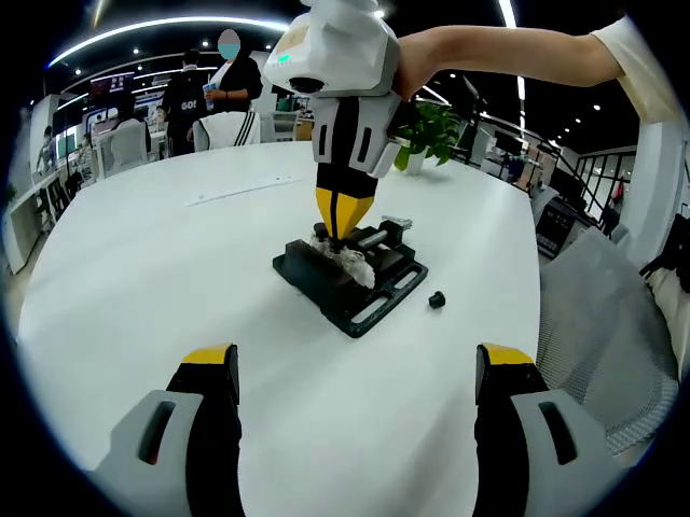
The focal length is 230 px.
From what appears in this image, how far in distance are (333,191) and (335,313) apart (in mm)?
108

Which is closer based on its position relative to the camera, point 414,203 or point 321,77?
point 321,77

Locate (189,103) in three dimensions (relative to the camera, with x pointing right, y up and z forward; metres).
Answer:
(-1.533, 1.364, 1.379)

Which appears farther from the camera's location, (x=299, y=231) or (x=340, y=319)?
(x=299, y=231)

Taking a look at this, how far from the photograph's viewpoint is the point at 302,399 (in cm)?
13.7

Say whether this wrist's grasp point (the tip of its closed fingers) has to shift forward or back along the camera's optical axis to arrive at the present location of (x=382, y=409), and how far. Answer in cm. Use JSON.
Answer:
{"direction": "forward", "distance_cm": 2.2}

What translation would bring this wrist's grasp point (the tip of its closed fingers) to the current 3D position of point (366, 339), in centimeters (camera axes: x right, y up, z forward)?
(0.8, -2.2, 7.7)

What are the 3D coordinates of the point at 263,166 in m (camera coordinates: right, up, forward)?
(-0.270, 0.251, 0.619)

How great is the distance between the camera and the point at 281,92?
3188 mm

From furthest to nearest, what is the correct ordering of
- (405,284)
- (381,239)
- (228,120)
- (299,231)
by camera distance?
(228,120)
(299,231)
(381,239)
(405,284)

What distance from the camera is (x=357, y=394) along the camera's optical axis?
0.147 metres

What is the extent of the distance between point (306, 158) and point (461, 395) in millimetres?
808

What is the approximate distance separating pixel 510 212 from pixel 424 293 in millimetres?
688

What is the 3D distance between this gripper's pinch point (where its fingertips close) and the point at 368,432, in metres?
0.070

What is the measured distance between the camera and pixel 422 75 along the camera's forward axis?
0.126 metres

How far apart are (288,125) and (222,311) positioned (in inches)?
128.72

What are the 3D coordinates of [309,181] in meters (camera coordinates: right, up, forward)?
(-0.107, 0.170, 0.543)

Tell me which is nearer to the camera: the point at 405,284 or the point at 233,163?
the point at 405,284

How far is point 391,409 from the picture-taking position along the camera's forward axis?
13.8 cm

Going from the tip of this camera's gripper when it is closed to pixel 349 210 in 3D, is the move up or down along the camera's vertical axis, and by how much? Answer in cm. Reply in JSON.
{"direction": "up", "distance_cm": 8.9}

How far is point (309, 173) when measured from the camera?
0.604 metres

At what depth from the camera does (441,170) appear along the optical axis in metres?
1.051

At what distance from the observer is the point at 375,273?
0.230 meters

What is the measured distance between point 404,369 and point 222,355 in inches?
5.77

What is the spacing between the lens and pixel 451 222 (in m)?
0.471

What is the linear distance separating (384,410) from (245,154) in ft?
2.941

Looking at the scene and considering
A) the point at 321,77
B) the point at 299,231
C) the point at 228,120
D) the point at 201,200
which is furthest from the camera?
the point at 228,120
